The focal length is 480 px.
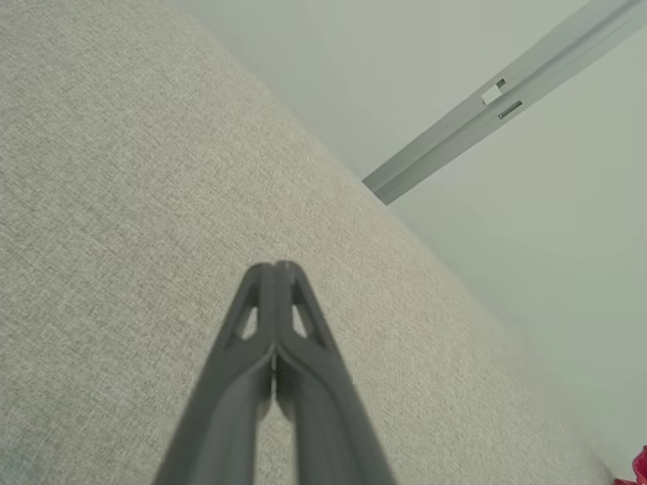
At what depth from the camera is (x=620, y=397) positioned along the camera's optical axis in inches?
39.54

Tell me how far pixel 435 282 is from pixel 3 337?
348mm

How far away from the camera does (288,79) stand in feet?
2.32

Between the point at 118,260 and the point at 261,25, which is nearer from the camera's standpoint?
the point at 118,260

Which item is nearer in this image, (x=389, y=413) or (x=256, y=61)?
(x=389, y=413)

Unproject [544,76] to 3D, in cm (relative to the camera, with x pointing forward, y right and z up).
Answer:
(66.3, 28.5, 21.5)

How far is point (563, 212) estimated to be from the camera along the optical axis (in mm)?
786

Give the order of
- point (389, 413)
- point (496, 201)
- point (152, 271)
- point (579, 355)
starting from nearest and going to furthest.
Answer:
point (152, 271) < point (389, 413) < point (496, 201) < point (579, 355)

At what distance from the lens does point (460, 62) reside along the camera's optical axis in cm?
66.5

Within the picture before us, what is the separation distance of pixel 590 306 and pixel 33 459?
0.93m

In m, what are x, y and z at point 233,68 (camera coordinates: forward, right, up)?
(0.379, -0.071, 0.139)

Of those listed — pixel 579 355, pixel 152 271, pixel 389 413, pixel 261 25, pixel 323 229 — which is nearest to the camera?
pixel 152 271

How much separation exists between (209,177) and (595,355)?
924mm

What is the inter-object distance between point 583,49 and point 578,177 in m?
0.19

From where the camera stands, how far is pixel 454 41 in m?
0.65

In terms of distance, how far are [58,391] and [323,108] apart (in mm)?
638

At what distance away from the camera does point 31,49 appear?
0.726 ft

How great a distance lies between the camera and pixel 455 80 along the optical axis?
0.68m

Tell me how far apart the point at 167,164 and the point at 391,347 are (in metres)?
0.18

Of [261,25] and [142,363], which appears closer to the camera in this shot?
[142,363]

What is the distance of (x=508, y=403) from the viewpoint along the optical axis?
403 mm

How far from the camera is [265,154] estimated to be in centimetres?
33.4

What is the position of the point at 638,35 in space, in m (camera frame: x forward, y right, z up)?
(0.626, 0.381, 0.251)
